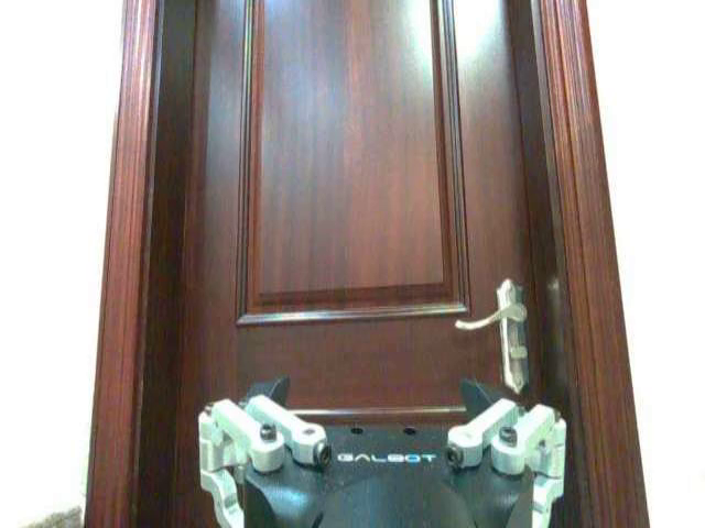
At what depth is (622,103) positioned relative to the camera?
56.9 centimetres

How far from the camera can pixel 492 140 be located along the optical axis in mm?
685

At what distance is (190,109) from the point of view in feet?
2.493

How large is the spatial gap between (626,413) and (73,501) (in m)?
0.837

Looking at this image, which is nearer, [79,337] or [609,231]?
[609,231]

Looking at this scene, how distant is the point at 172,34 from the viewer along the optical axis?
28.26 inches

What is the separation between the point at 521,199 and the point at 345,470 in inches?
25.00

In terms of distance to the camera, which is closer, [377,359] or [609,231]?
[609,231]

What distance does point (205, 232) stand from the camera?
73.2 cm

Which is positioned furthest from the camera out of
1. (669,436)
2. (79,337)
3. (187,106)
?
(187,106)

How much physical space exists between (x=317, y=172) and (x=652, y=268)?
22.63 inches

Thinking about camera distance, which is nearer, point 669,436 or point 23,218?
point 669,436

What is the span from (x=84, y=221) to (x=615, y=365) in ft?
2.972

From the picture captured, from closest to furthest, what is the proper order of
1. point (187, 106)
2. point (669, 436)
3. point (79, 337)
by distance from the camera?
1. point (669, 436)
2. point (79, 337)
3. point (187, 106)

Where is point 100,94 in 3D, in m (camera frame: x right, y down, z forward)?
(-0.508, -0.259, 0.703)

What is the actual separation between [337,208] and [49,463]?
1.928ft

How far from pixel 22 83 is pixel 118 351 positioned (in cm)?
48.6

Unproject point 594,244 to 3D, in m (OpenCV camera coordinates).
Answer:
(0.353, -0.026, 0.531)

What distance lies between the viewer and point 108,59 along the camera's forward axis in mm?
715

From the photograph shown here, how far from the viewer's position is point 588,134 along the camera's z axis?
55.4 cm

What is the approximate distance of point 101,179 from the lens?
67.3 cm

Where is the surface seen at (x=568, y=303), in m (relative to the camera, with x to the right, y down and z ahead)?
(0.321, 0.040, 0.541)

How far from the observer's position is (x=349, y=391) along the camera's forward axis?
65.7 centimetres
